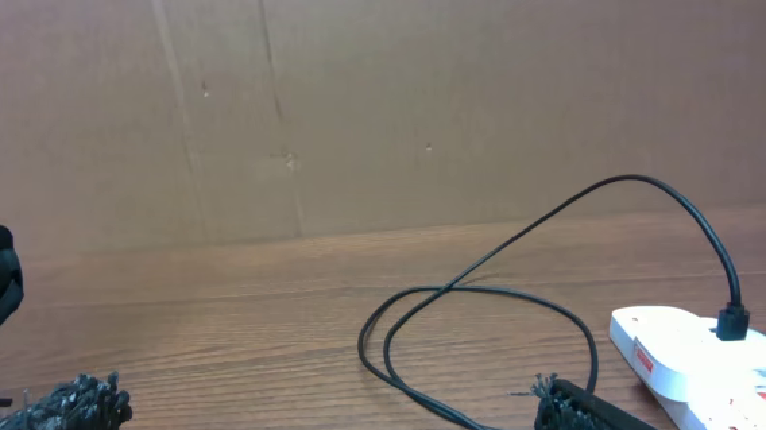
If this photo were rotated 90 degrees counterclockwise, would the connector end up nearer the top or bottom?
top
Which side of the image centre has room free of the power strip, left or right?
left
